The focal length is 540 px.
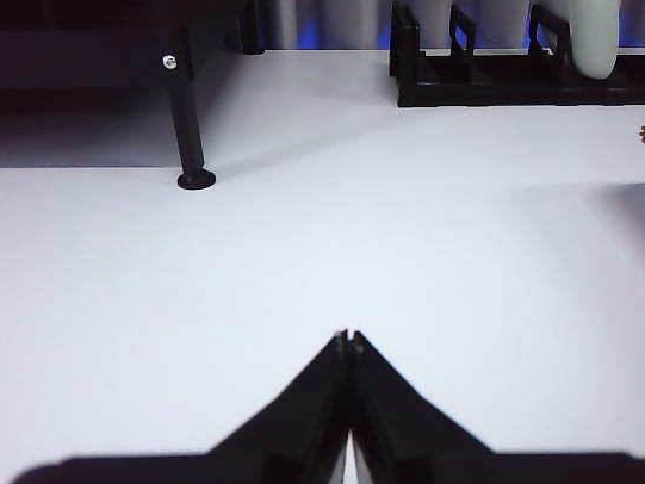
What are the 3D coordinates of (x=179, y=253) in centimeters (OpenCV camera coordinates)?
(-9.1, 0.7, 34.9)

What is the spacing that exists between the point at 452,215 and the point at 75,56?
0.888 feet

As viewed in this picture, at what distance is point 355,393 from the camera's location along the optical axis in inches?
4.12

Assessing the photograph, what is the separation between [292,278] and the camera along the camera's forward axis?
1.068 ft

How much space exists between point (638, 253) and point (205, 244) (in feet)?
0.91

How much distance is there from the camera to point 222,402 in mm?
252

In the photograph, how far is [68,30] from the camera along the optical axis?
1.141 ft

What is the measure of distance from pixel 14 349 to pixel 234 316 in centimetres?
10.9

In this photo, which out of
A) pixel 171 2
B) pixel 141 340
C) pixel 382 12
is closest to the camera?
pixel 141 340

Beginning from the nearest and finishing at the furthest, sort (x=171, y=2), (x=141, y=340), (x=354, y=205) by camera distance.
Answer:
(x=141, y=340)
(x=171, y=2)
(x=354, y=205)

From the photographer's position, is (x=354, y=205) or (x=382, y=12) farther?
(x=382, y=12)

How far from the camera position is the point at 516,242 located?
1.151ft

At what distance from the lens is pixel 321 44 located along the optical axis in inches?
30.32

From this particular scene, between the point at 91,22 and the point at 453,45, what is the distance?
405 millimetres

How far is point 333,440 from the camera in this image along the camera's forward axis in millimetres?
99

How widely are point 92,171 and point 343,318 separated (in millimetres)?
266

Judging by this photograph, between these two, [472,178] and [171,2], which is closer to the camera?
[171,2]

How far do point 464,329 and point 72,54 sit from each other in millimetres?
297

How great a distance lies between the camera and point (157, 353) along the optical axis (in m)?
0.28

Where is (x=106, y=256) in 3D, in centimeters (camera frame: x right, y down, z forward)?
(-13.5, 0.9, 34.9)

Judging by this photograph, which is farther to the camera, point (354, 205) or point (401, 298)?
point (354, 205)

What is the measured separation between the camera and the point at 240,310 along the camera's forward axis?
11.93 inches

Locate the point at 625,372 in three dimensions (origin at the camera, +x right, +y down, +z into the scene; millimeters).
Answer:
(148, 64, 259)
